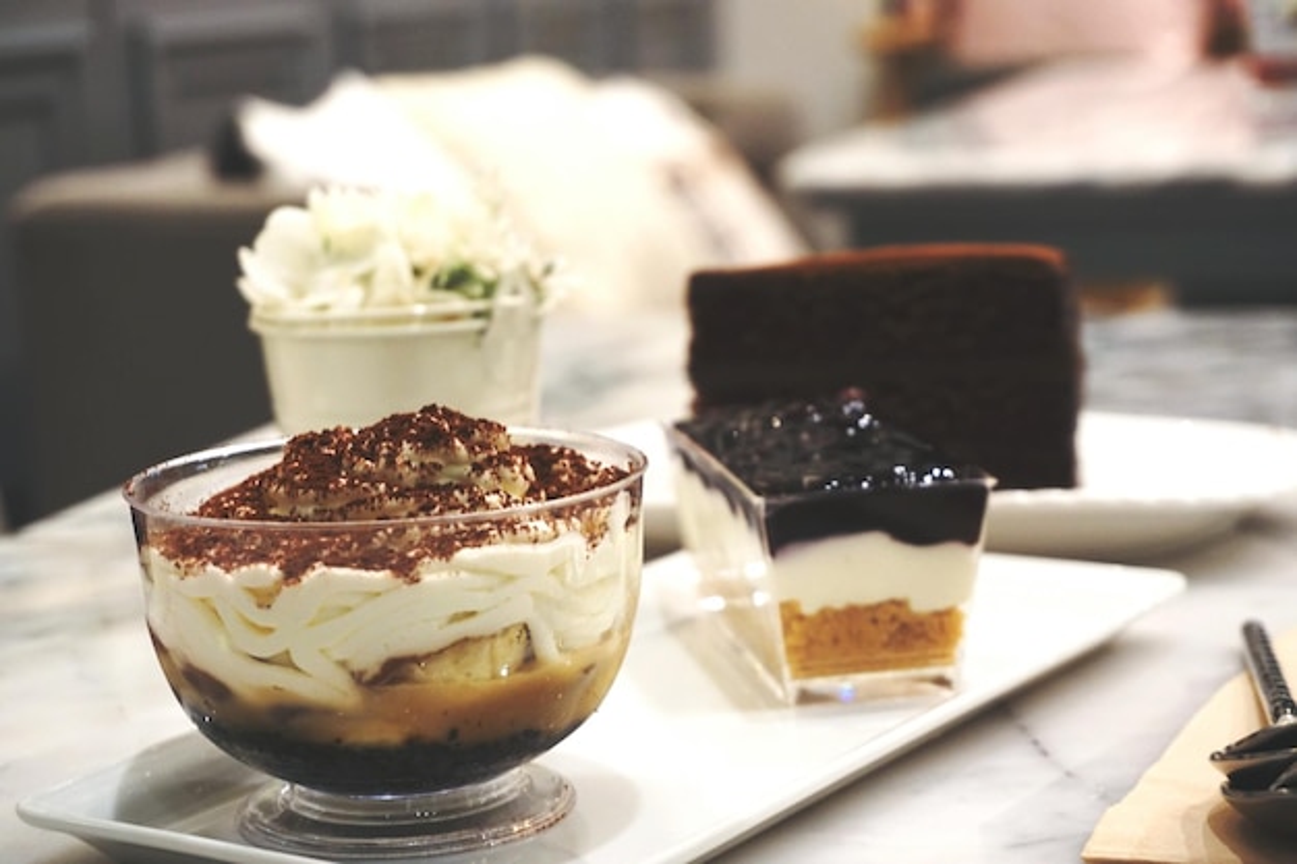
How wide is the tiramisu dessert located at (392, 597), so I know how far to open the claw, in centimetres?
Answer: The real width of the tiramisu dessert located at (392, 597) is roughly 10.0 centimetres.
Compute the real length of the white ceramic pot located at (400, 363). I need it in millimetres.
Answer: Lengthwise, the white ceramic pot located at (400, 363) comes in at around 74 millimetres.
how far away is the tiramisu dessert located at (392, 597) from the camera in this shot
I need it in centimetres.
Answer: From the viewpoint of this photo, the tiramisu dessert located at (392, 597) is 62.2 centimetres away.
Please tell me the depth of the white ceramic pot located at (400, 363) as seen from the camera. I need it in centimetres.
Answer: The z-distance from the camera to the white ceramic pot located at (400, 363) is 83.5 centimetres.
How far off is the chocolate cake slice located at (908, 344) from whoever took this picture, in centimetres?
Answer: Measured from the camera, the chocolate cake slice located at (908, 344) is 88.2 centimetres away.
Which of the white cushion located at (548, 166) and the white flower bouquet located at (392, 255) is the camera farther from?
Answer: Of the white cushion located at (548, 166) and the white flower bouquet located at (392, 255), the more distant from the viewpoint is the white cushion.
